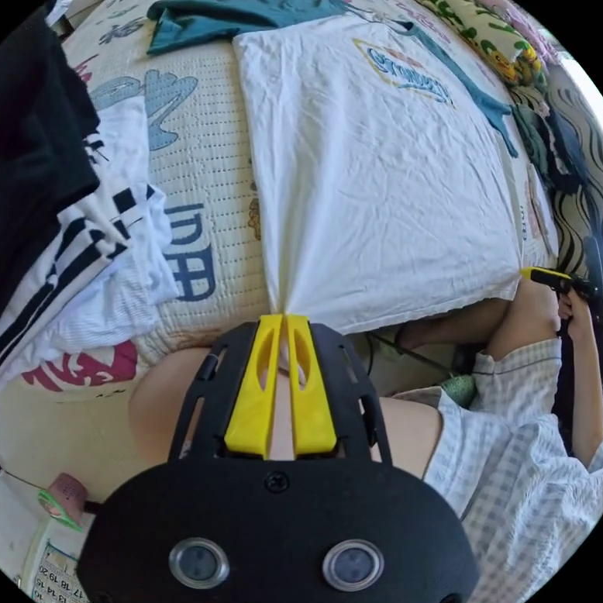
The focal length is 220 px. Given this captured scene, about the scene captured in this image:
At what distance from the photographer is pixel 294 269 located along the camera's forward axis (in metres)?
0.196

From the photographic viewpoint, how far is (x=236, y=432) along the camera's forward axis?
0.060 meters

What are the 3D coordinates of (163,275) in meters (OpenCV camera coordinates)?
(-0.112, -0.022, 0.154)

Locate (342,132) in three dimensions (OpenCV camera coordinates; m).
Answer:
(0.051, -0.191, 0.204)

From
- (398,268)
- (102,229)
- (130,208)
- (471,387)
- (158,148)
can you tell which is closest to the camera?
(102,229)

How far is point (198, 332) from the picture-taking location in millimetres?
195

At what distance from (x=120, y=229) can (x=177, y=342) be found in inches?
5.10

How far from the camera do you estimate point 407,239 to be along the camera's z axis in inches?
9.53

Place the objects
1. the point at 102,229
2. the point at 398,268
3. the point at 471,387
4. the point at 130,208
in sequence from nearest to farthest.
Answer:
the point at 102,229, the point at 130,208, the point at 398,268, the point at 471,387

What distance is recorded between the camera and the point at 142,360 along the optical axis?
18.8cm

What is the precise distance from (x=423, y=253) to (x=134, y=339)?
341 mm

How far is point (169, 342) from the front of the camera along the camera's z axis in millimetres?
189

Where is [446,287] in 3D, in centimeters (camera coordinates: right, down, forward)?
(20.9, -2.2, 27.7)

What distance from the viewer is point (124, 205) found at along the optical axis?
10.5 cm

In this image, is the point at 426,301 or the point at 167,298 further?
the point at 426,301

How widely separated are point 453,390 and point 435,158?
0.397 meters

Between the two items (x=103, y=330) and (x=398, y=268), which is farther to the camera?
(x=398, y=268)

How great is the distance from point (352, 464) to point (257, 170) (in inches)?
8.69

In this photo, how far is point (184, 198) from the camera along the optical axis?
0.549 ft

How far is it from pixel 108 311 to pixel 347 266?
0.220m

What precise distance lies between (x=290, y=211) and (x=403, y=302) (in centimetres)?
17.0

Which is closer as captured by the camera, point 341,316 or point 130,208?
point 130,208

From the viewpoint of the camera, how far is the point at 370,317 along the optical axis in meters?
0.246
